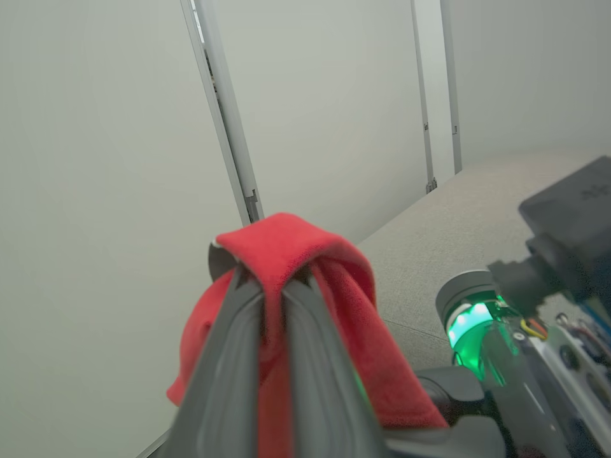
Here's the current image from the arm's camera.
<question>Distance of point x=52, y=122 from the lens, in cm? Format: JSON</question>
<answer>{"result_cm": 46.5}</answer>
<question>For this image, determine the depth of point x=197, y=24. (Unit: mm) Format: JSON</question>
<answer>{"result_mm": 628}</answer>
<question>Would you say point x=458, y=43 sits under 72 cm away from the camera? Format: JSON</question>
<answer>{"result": false}</answer>
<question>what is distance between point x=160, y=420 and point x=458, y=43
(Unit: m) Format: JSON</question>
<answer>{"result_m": 1.495}</answer>
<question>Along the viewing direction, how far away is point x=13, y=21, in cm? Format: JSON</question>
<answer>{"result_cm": 41.0}</answer>
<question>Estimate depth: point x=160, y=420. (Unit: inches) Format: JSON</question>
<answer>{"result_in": 26.0}</answer>
